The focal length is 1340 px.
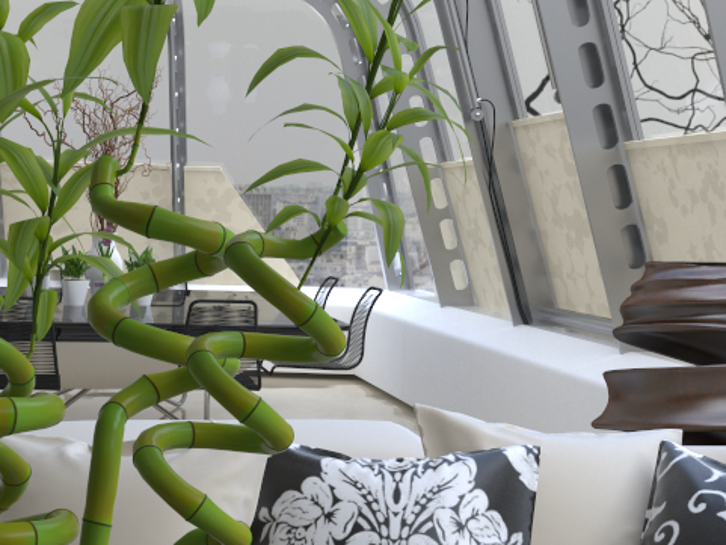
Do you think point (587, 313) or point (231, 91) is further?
point (231, 91)

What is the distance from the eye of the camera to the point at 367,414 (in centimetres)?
911

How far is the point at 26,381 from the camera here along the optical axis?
1.02m

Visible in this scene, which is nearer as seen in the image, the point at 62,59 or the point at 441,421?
the point at 441,421

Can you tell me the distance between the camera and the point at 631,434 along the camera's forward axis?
2.85m

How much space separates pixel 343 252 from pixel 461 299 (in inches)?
83.6

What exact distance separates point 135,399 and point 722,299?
320 centimetres

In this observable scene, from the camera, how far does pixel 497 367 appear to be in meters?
7.44

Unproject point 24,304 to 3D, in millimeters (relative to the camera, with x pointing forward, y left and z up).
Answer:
(7988, 2021, -190)

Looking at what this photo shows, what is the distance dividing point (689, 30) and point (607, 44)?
765mm

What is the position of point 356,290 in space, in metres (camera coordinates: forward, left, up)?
(11.19, 0.05, -0.15)

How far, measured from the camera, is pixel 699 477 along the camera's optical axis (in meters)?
2.51

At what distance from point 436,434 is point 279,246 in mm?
1907

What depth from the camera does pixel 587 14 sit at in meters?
6.41

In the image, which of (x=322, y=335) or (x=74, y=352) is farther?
(x=74, y=352)

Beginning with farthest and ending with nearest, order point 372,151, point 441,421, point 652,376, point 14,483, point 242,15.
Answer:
point 242,15 → point 652,376 → point 441,421 → point 14,483 → point 372,151

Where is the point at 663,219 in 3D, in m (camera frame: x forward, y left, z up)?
(6.18, -1.38, 0.24)

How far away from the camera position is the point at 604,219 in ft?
21.0

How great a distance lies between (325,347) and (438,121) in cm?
860

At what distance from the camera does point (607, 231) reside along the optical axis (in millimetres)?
6399

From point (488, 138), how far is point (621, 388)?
3.85 m

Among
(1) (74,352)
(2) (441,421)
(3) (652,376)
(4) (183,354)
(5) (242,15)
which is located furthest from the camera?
(5) (242,15)

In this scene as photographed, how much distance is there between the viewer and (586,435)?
9.25ft
